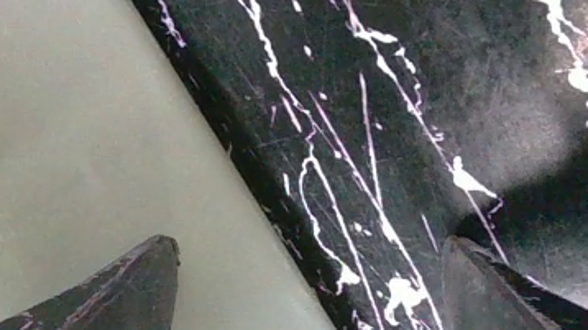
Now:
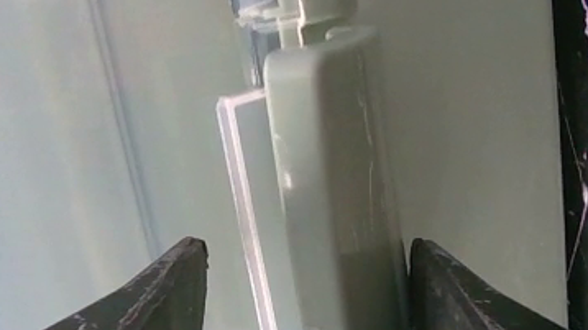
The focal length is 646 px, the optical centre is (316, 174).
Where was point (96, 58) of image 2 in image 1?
out of view
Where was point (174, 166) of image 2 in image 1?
out of view
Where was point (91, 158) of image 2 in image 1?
out of view
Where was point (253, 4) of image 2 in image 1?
out of view
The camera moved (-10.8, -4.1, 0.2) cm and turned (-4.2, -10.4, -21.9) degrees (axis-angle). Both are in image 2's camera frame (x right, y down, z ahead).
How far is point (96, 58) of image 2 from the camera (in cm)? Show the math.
Match in image 1: out of view, so can't triangulate
Depth by eye ≈ 15.6 cm
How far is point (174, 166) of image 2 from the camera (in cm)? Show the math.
Match in image 1: out of view, so can't triangulate
Depth by eye ≈ 16.8 cm
